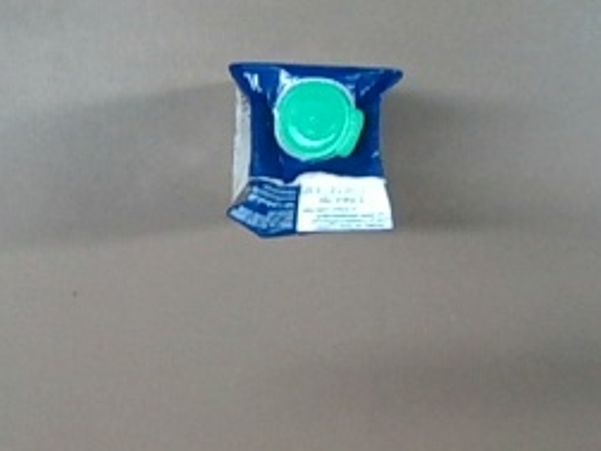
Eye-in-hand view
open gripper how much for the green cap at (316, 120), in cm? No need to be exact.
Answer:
About 3 cm.
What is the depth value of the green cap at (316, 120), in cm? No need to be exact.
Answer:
About 37 cm.
